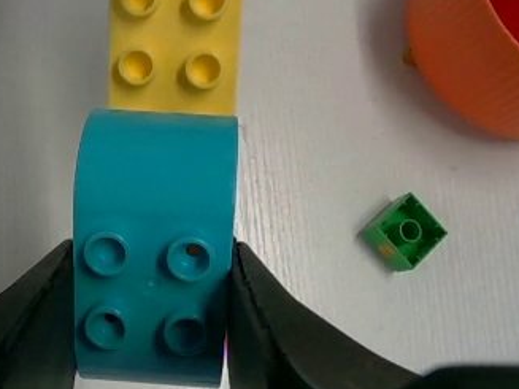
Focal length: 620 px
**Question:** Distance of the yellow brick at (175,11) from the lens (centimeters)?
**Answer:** 14.5 cm

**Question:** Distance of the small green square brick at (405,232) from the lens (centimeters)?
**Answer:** 36.2 cm

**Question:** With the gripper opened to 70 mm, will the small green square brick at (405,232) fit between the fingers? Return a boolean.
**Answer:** True

